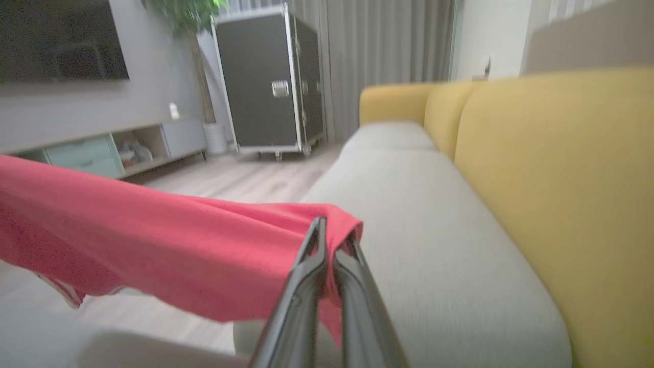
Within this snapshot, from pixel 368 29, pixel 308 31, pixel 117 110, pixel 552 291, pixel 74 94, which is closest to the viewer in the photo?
pixel 552 291

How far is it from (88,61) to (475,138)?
2.728 metres

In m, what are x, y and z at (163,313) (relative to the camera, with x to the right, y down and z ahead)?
(-0.560, 0.375, 0.845)

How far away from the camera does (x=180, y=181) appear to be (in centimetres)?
220.3

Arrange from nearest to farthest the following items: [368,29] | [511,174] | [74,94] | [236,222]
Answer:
[236,222] → [511,174] → [74,94] → [368,29]

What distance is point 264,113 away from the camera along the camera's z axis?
2387mm

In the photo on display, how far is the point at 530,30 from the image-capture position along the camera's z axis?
1147mm

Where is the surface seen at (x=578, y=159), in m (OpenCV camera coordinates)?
(0.423, -0.076, 0.407)

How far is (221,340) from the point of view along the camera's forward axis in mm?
741

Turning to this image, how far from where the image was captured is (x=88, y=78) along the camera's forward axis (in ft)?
6.121

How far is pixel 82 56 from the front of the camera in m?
1.805

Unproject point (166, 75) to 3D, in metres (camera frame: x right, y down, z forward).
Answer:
(-1.727, -1.374, 2.640)

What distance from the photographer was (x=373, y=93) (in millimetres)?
2375

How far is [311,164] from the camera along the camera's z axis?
2470mm

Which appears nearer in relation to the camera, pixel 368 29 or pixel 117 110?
pixel 117 110

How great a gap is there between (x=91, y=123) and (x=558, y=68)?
3.016 metres

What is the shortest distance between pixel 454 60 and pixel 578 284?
2.954 metres

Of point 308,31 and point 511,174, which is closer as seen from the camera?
point 511,174

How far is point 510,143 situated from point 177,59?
11.015 ft

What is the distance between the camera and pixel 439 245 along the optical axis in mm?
506

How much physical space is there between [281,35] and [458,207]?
2143 mm

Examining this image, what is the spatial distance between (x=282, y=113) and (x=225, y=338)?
6.704ft

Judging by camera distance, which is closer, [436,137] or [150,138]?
[436,137]
